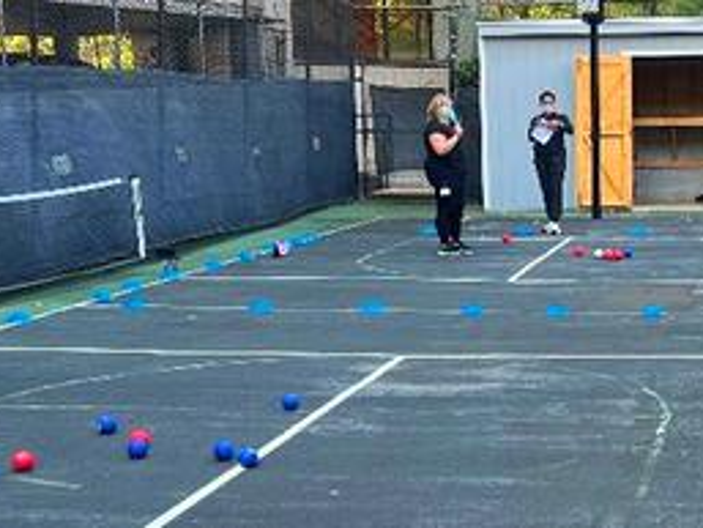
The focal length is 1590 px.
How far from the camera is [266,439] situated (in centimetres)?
729

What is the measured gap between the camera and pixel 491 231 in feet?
61.9

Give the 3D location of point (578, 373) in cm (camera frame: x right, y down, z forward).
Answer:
(125, 61, 873)

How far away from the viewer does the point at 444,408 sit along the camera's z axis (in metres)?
7.83

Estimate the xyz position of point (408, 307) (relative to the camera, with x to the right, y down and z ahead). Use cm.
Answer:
(43, 33, 1190)

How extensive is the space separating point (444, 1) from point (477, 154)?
8919mm

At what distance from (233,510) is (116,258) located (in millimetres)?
9661

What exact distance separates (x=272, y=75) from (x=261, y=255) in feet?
22.6

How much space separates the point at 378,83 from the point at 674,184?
7.38 meters

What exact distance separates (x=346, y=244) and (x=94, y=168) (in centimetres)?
304

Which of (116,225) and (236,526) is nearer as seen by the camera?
(236,526)

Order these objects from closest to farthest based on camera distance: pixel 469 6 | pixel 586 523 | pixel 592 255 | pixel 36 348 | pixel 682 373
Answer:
pixel 586 523
pixel 682 373
pixel 36 348
pixel 592 255
pixel 469 6

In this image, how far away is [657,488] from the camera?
19.8 ft

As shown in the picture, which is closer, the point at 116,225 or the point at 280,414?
the point at 280,414

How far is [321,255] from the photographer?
16.1 metres

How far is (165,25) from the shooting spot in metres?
19.2

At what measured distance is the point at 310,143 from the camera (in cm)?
2207

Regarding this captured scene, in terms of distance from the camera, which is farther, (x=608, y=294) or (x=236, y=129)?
(x=236, y=129)

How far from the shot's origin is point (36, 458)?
7.04 m

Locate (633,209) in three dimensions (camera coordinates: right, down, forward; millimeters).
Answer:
(3829, -749, 21465)

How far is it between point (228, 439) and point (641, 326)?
13.3 ft

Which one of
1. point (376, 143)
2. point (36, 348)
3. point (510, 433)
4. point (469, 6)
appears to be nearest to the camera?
point (510, 433)

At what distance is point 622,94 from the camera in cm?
2076
